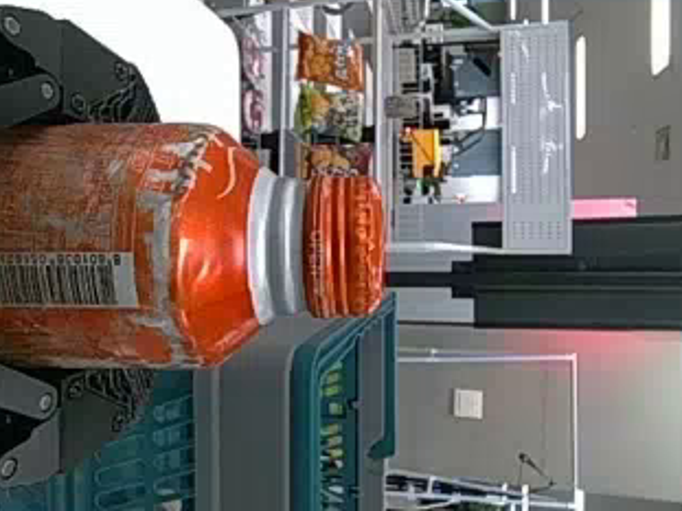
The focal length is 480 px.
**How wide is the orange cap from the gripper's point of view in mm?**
22

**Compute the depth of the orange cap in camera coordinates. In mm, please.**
126

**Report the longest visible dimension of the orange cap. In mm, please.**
38

